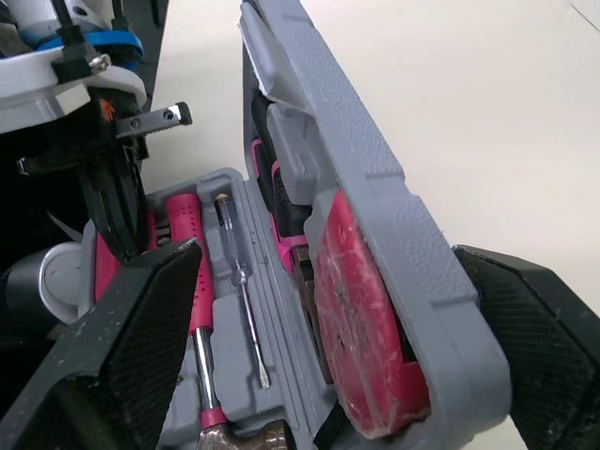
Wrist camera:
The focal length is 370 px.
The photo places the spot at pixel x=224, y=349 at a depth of 196 mm.
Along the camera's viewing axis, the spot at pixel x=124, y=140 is 207 mm out.
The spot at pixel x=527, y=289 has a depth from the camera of 65 mm.
